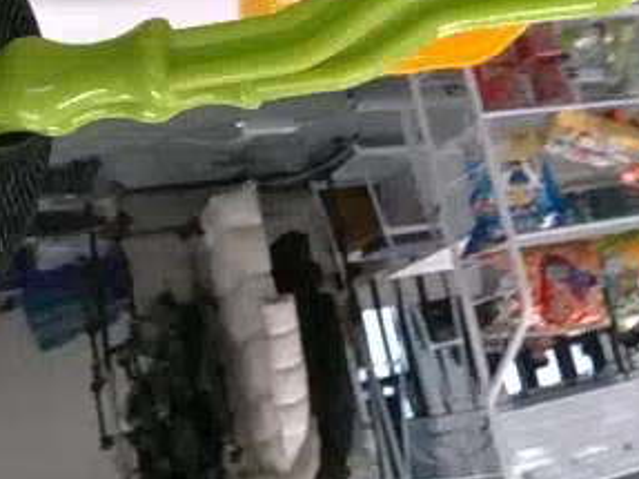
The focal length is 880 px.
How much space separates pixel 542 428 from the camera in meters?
2.013

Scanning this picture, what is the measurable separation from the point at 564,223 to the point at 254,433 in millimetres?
2088

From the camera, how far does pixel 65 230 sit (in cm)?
430.3

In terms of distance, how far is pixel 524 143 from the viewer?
2027 millimetres

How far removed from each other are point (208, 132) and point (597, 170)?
5.801 ft

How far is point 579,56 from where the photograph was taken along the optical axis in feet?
7.510

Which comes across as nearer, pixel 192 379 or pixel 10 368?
pixel 192 379

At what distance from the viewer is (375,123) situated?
387.5 cm

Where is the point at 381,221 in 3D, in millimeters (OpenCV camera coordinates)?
(289, -90, 4071)

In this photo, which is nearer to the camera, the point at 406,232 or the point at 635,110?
the point at 635,110

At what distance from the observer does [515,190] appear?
2.021 meters

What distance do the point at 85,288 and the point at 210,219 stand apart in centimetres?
105.3

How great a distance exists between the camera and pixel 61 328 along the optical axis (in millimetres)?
4508

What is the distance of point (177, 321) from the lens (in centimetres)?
346.7

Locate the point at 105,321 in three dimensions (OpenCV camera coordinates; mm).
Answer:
(-881, 330, 3721)

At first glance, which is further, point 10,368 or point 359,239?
point 10,368

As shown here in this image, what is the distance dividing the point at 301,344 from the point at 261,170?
97.0 centimetres
